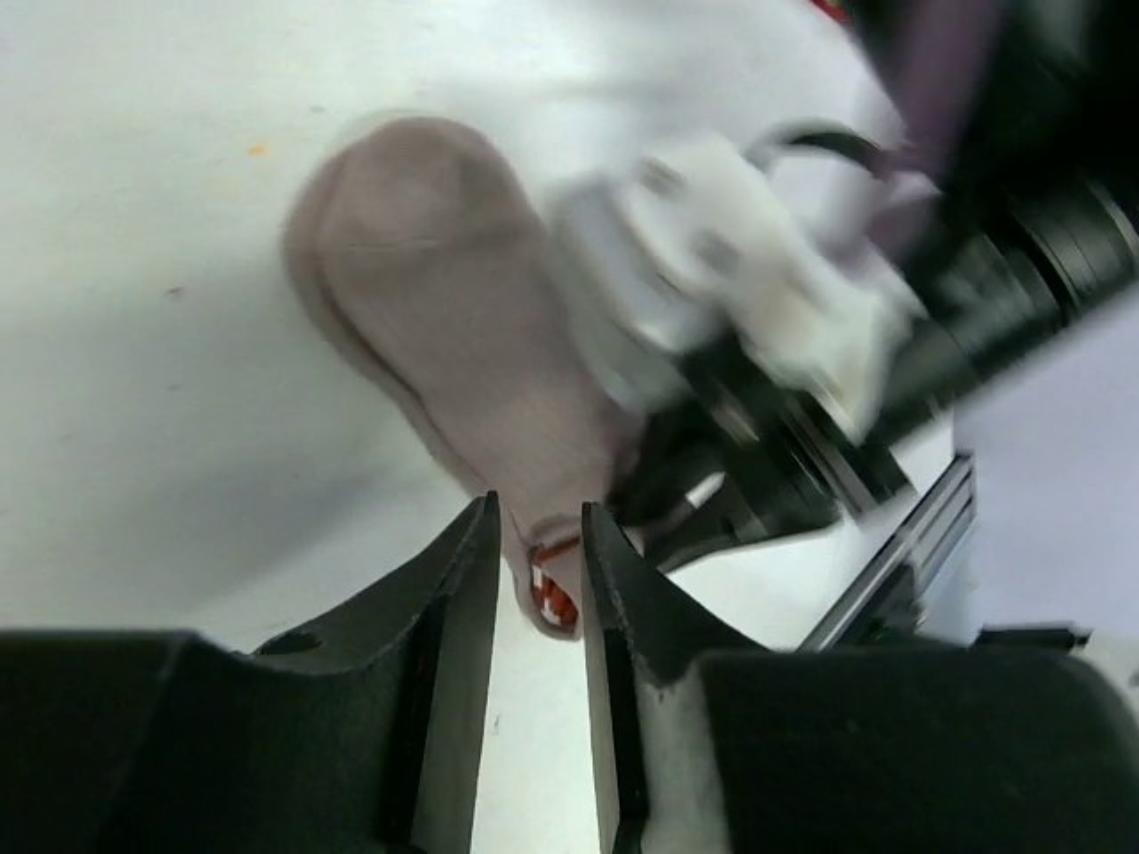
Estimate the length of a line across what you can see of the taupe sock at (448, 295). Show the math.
Actual size ≈ 15.6 cm
Edge pixels: (345, 153), (598, 501)
Apparent size = √((598 - 345)² + (501 - 153)²) = 430 px
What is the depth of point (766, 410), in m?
0.16
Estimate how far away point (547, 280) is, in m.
0.26
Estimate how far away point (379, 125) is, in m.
0.20
